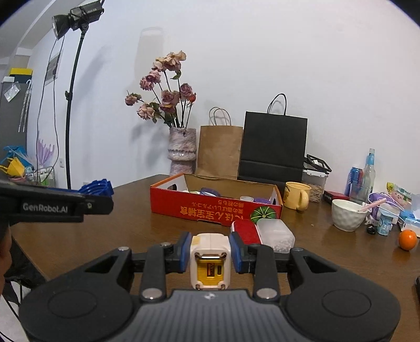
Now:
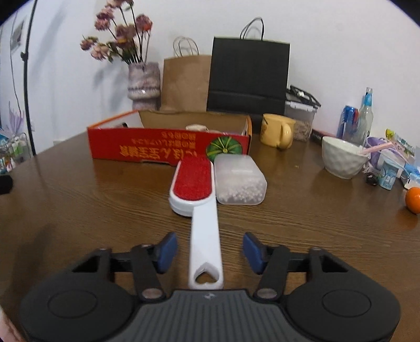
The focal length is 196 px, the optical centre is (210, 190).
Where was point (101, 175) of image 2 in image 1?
[167, 227]
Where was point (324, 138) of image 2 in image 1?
[333, 201]
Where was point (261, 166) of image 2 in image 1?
[286, 226]
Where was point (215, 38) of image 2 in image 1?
[247, 112]
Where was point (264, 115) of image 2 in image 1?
[287, 183]
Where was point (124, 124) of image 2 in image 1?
[174, 185]
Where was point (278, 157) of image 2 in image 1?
[298, 218]
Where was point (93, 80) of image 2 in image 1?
[131, 133]
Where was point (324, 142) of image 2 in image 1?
[333, 205]
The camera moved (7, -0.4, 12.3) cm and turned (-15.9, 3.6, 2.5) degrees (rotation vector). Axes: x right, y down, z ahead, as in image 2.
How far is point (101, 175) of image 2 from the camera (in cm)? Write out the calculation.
Same point in image 1: (167, 227)
Lens distortion: too large to triangulate
Depth by eye ≈ 30.6 cm
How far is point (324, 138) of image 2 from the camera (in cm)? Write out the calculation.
Same point in image 1: (333, 201)
Lens distortion: too large to triangulate
Depth by eye ≈ 39.5 cm
